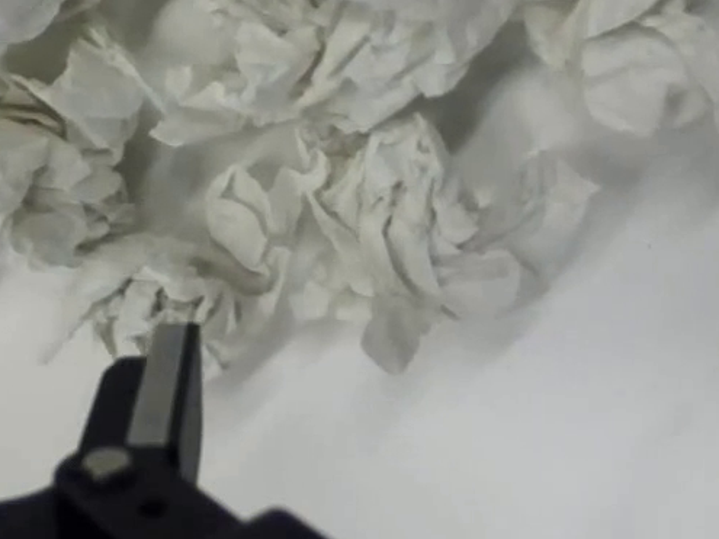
[request] Which of these two is further from the camera: the point at (648, 529), the point at (21, 124)?
[reply] point at (648, 529)
[request] Which of these two is further from the camera: the crumpled paper @ (301, 58), the point at (500, 228)?
[reply] point at (500, 228)
[request] Which of these two is further from the camera: the point at (647, 326), the point at (76, 128)?
[reply] point at (647, 326)
[request] how far away is the point at (651, 284) from the camera in this shot
In inches, please. Digits only.
[reply] 9.7
[request] What's the camera's distance to the point at (270, 291) in inches? Digits only.
[reply] 9.3
[request] Next, the distance between the crumpled paper @ (301, 58) and the point at (270, 291). In inches, please. Digits only.
[reply] 2.6
[request] Between the point at (647, 326) and the point at (648, 529), how far is it in inches? Digits only.
[reply] 2.6
[request] What's the spatial distance between the point at (21, 124) and the point at (500, 228) in inches? Digits only.
[reply] 4.3
